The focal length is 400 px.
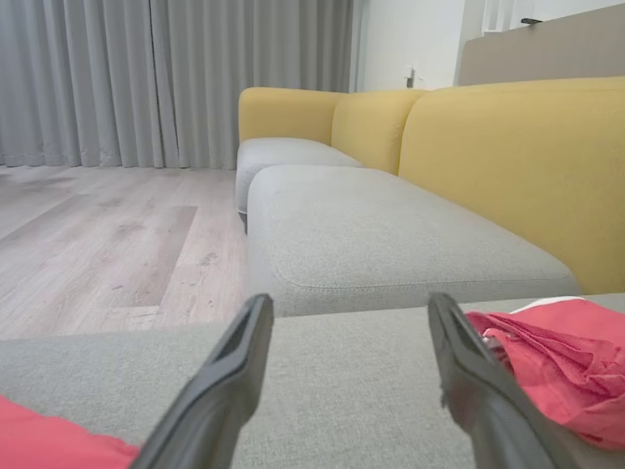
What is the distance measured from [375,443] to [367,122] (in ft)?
6.220

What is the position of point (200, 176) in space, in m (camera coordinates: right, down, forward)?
(-0.844, -0.435, 3.151)

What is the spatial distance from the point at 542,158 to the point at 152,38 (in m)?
3.233

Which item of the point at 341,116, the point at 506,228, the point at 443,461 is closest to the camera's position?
the point at 443,461

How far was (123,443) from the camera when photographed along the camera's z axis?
8.68 inches

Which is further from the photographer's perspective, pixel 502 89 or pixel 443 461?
pixel 502 89

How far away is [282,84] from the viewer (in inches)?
137.35

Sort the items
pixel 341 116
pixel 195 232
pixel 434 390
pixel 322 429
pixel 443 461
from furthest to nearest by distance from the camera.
pixel 341 116 > pixel 195 232 > pixel 434 390 > pixel 322 429 > pixel 443 461

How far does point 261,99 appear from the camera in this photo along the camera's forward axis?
2.728 m

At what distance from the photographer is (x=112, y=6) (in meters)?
3.144

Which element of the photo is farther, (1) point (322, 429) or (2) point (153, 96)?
(2) point (153, 96)

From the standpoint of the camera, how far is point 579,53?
1.129 m

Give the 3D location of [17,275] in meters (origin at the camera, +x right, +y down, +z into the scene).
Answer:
(-0.969, 0.135, 1.356)

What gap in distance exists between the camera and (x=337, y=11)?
3.412m

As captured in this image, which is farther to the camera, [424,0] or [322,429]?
[424,0]

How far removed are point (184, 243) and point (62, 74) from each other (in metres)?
2.365

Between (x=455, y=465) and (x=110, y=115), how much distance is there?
369.8cm

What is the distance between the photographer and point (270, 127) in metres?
2.767

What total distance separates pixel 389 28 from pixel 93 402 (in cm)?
282.9

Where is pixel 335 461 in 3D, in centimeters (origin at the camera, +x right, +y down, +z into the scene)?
(1.3, 13.1, 21.6)

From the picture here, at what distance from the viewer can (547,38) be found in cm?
125.5

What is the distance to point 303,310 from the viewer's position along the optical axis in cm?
57.5

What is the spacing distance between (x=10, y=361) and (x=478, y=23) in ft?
6.512
